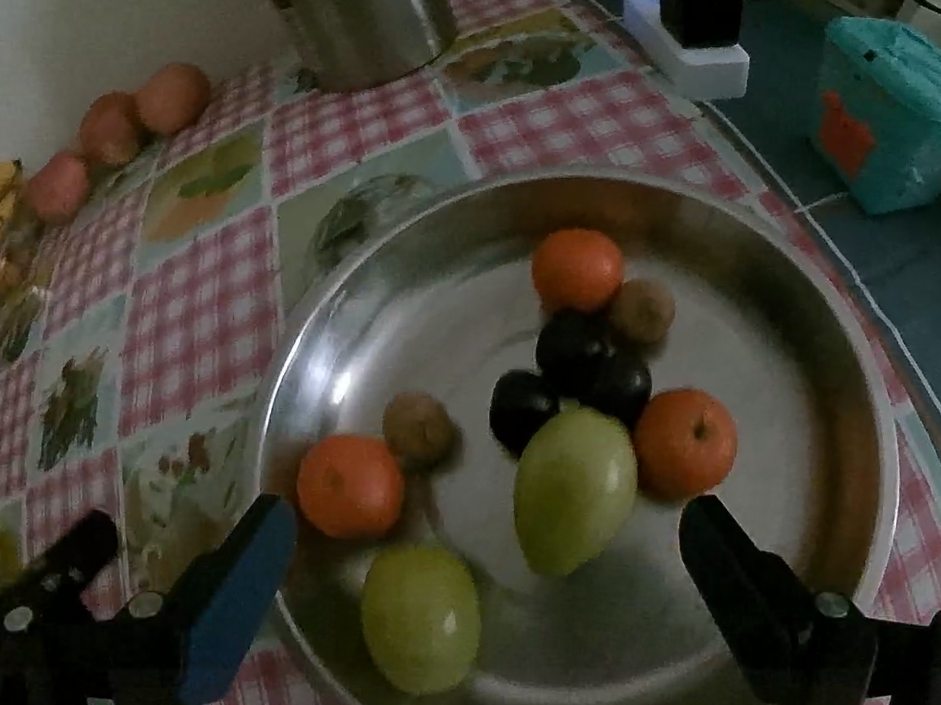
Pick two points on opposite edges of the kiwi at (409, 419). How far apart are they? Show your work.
Physical span ≈ 3.1 cm
Endpoints: (392, 397), (443, 461)
Apparent span = √((443 − 392)² + (461 − 397)²) = 82 px
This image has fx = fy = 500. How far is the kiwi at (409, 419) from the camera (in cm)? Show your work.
Distance = focal length × physical span / apparent span = 500 × 3.1 / 82 = 18.9 cm
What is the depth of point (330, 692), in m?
0.132
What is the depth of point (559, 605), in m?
0.162
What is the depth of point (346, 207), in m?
0.270
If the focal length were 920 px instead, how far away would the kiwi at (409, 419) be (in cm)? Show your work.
Distance = focal length × physical span / apparent span = 920 × 3.1 / 82 = 34.8 cm
